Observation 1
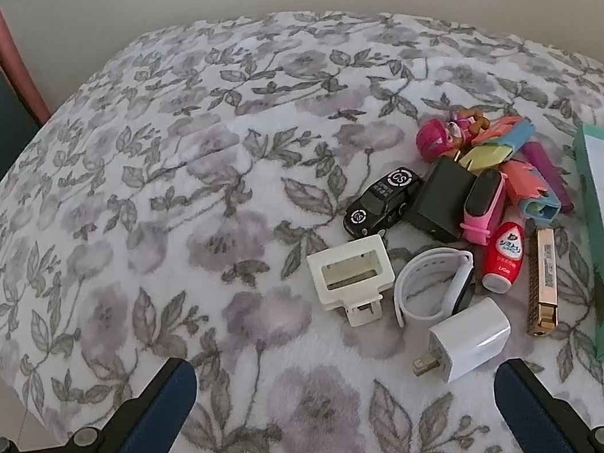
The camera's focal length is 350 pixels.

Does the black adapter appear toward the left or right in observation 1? right
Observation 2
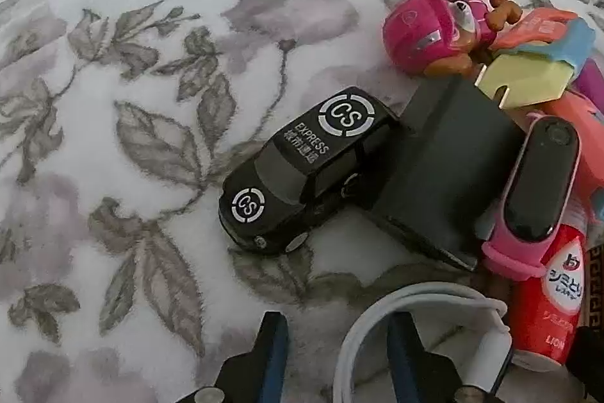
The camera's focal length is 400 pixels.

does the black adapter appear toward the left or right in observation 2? right
